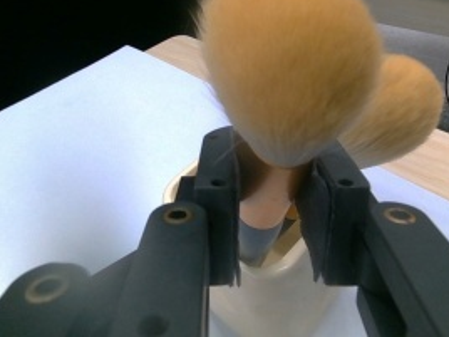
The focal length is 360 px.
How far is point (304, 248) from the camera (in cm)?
15.4
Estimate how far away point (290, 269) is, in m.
0.15
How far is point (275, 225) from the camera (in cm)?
12.1
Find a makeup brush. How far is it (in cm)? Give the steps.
Location: (396, 124)
Endpoints: (368, 166), (425, 67)
Span in pixels = sqrt((425 - 368)**2 + (166 - 67)**2) = 114 px
True span ~ 4.4 cm
Distance = focal length * true span / span in pixels = 360 * 4.4 / 114 = 13.9 cm
